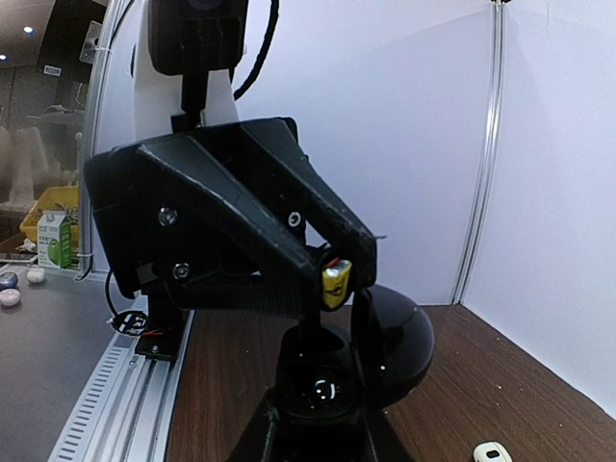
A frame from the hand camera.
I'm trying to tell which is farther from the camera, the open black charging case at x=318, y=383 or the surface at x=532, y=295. surface at x=532, y=295
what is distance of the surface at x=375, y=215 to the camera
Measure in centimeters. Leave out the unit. 79.4
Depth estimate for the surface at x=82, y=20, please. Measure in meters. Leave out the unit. 0.571
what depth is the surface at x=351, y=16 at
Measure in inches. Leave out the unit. 26.4
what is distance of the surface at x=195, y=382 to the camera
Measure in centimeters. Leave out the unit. 40.7
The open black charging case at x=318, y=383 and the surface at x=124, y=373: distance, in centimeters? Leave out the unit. 43.8
